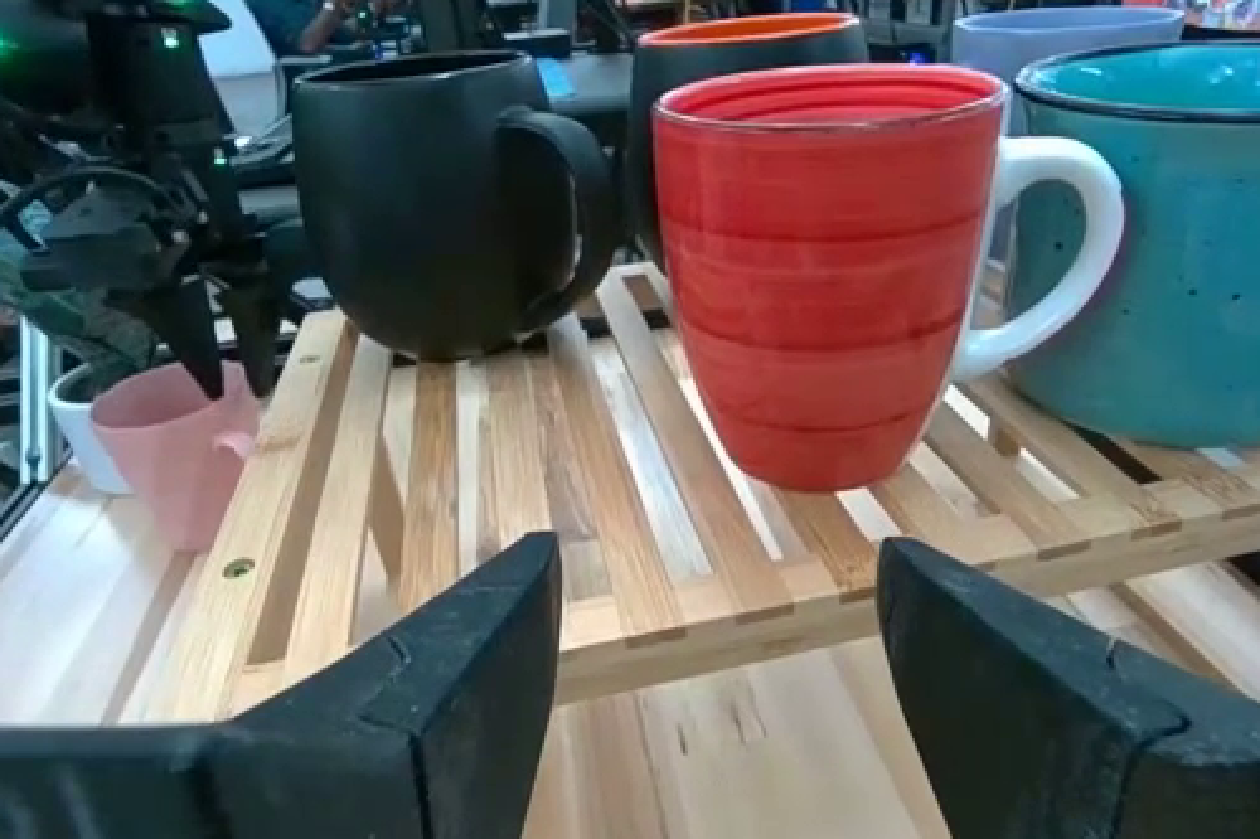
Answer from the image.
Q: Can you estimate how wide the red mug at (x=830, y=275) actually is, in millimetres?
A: 119 millimetres
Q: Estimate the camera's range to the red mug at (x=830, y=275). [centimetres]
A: 19.3 centimetres
